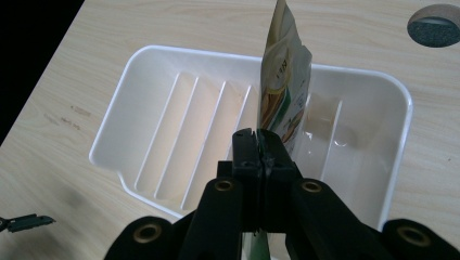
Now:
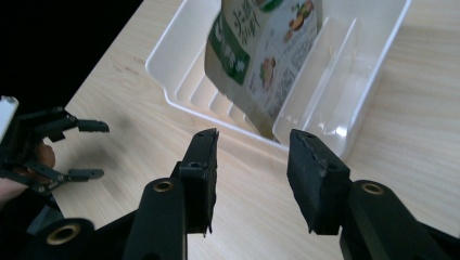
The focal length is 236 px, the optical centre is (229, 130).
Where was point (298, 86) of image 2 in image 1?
hidden
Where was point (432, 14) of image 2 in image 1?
[407, 72]
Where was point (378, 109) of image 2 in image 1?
[368, 185]
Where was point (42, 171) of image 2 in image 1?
out of view
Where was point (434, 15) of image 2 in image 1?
[409, 74]
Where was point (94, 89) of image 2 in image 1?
[24, 147]
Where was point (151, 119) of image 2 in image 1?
[107, 192]
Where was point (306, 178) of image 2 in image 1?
on the gripper
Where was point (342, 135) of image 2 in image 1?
hidden
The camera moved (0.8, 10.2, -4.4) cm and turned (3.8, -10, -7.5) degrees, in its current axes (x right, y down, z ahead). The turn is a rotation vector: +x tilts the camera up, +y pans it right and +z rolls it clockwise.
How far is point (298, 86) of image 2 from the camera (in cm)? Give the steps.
Same point in image 1: hidden, so can't triangulate
Depth by eye ≈ 21.9 cm
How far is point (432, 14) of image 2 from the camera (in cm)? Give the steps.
Same point in image 1: (407, 72)
Lens distortion: small
With the camera's turn undone = (407, 72) rotated by (-3.8, 10, 7.5) degrees = (486, 110)
Parallax in y = 110 − 14 = 96 px
Pixels from centre = 110 − 130 = -20 px
Depth = (focal length × move down − pixels from centre × move ahead) / parallax = (236 × 10.2 − (-20) × (-4.4)) / 96 = (2407.2 − 88) / 96 = 2319.2 / 96 = 24.2 cm
